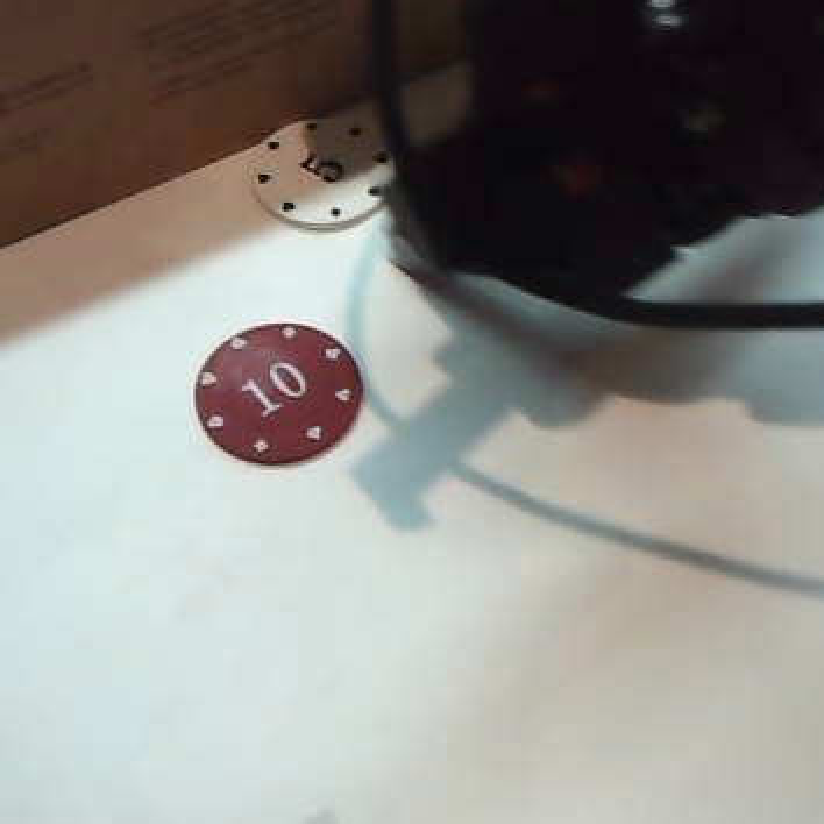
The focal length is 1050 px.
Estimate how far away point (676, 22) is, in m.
0.17
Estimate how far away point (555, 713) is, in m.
0.21
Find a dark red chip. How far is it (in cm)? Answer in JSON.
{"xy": [278, 389], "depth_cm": 24.5}
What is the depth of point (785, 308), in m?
0.26
